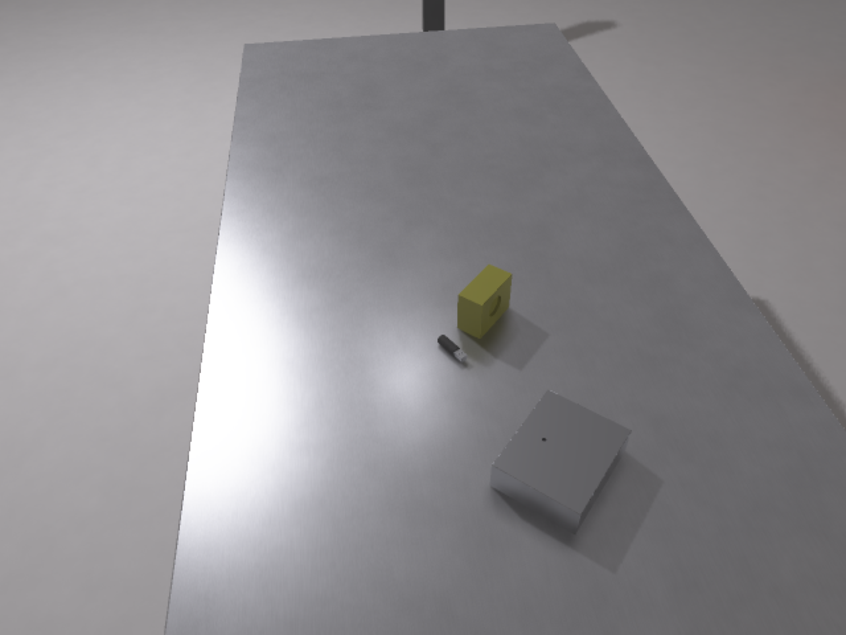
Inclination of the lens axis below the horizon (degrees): 44
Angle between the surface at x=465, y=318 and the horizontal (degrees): 90
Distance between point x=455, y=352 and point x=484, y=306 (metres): 0.057
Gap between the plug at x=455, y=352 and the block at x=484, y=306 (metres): 0.023
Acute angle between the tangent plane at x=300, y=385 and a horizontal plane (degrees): 0
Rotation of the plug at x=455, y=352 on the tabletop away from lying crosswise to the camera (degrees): 52
